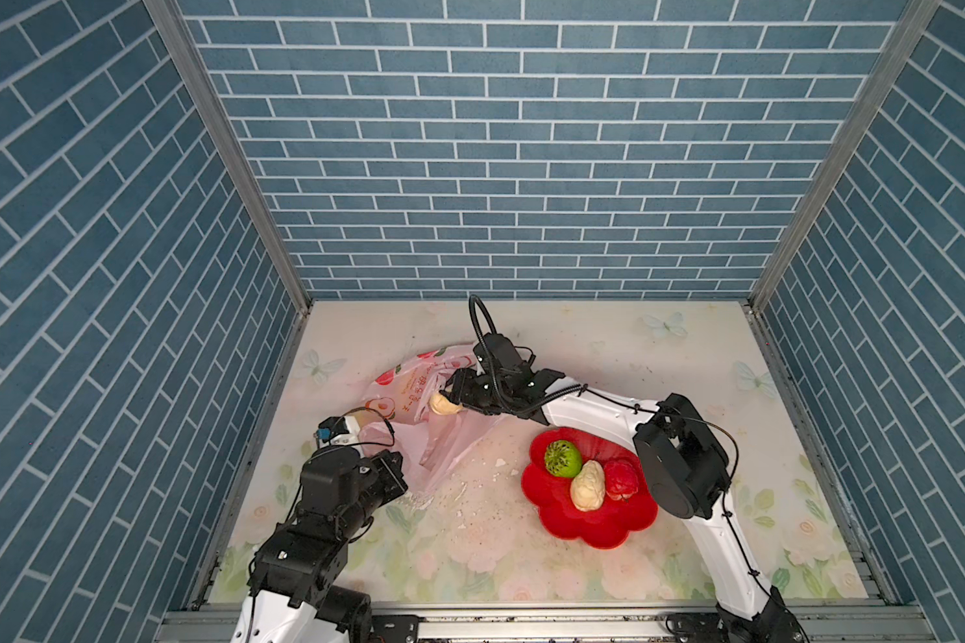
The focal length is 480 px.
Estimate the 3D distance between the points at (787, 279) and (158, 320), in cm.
130.2
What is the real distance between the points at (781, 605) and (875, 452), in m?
0.40
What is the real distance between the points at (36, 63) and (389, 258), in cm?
67.1
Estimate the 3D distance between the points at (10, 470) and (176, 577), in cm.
37.0
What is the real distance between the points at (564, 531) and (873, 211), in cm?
81.2
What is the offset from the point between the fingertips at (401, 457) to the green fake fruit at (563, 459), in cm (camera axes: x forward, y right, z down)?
9.9, 27.5, 2.8
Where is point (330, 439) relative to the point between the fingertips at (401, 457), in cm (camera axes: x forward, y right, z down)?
-11.4, -7.2, -5.1
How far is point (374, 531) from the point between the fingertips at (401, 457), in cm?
19.3
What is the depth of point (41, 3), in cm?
56.8
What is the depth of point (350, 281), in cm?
122.7
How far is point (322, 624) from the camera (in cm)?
63.5
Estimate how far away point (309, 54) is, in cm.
82.0
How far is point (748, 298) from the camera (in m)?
1.28
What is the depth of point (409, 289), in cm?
124.4
